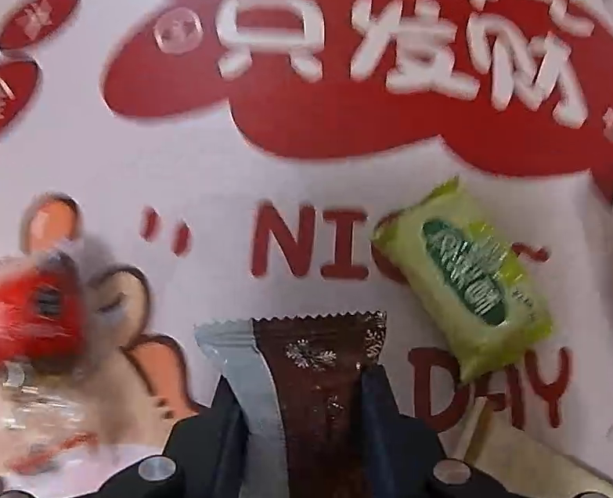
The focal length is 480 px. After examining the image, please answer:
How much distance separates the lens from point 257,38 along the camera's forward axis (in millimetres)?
227

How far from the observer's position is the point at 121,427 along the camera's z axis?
14.7 cm

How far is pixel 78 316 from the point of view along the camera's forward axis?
5.46 inches

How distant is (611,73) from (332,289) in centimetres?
23.3

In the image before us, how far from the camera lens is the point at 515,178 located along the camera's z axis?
201mm

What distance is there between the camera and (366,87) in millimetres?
217

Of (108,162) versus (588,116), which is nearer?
(108,162)

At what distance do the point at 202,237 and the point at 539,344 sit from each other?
13.6cm

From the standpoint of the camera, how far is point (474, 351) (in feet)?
0.50

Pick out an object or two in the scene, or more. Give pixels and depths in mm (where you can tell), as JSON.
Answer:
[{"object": "green packet", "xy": [464, 277], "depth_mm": 159}, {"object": "brown snack packet", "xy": [315, 395]}]

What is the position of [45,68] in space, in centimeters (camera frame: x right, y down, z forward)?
(-13.6, -9.6, 21.3)

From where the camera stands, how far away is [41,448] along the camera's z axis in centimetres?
14.1

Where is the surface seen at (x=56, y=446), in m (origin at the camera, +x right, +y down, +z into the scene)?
(-0.087, 0.069, 0.141)

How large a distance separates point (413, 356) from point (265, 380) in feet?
0.27

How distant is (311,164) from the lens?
0.20m

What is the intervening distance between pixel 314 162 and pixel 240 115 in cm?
4.0

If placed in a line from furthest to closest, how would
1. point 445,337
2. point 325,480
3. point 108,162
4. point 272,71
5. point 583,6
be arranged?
point 583,6, point 272,71, point 108,162, point 445,337, point 325,480

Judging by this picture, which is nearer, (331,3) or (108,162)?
(108,162)
